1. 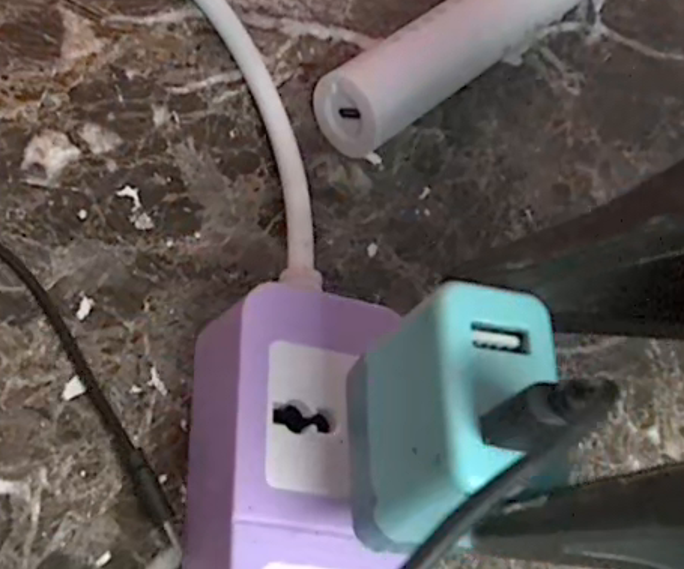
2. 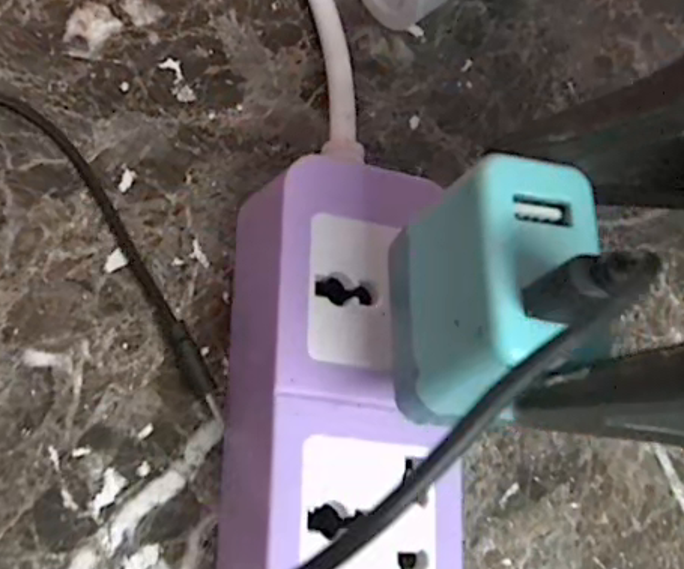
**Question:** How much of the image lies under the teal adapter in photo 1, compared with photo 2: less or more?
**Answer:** Less

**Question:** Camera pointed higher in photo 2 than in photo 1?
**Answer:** No

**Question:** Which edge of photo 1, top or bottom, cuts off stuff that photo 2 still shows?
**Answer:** Bottom

